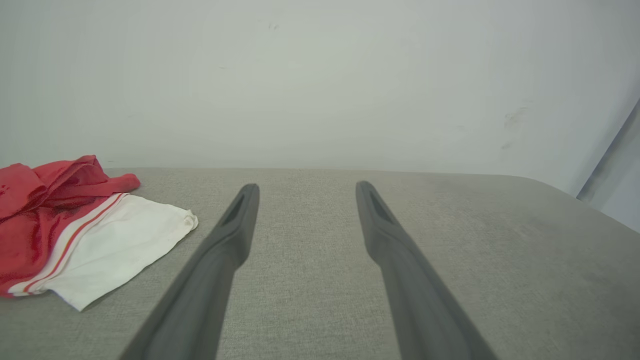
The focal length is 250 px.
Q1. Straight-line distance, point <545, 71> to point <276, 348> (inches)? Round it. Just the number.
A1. 38

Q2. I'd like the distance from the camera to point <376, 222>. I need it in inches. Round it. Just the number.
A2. 3

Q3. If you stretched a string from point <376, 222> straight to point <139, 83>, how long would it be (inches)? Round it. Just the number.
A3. 24

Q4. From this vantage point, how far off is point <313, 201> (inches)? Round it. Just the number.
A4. 14

